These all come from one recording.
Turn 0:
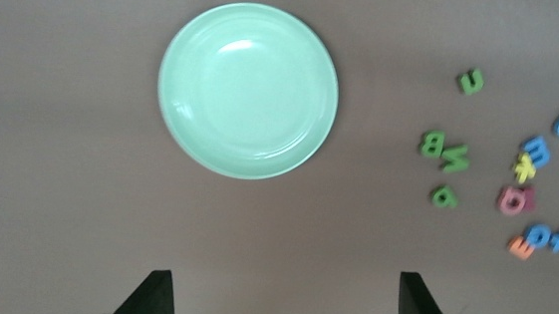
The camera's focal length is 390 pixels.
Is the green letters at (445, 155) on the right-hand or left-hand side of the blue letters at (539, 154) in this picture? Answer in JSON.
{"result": "left"}
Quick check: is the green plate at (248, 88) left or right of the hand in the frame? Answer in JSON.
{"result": "left"}
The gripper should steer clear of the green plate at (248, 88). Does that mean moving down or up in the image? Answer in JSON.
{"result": "down"}
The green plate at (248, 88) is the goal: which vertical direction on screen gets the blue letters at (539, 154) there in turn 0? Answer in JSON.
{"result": "up"}
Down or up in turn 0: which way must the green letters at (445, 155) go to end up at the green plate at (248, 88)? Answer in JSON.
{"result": "up"}
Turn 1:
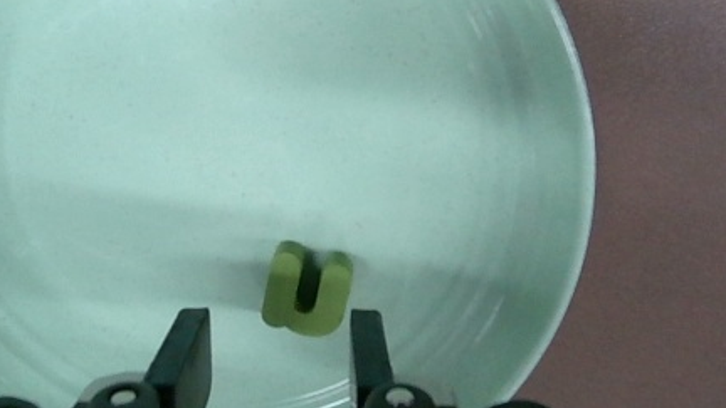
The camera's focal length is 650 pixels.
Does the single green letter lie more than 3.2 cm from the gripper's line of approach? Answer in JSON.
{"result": false}
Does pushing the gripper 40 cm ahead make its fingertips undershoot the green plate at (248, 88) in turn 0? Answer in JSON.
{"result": false}
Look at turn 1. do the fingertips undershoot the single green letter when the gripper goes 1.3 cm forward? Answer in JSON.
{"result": true}
